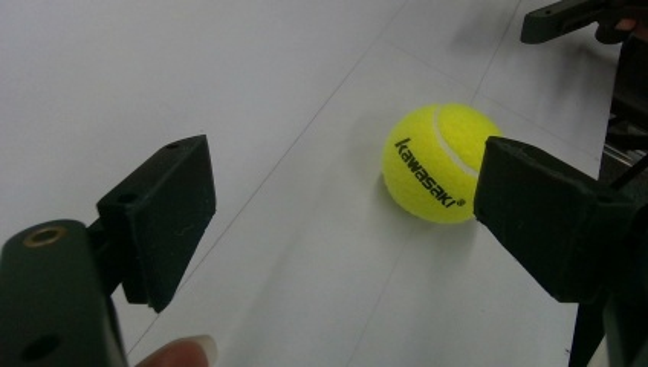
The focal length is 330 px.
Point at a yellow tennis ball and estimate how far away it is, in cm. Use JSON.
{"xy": [436, 164], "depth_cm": 16.0}
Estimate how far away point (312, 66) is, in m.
0.251
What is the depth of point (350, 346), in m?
0.170
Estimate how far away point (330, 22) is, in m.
0.276
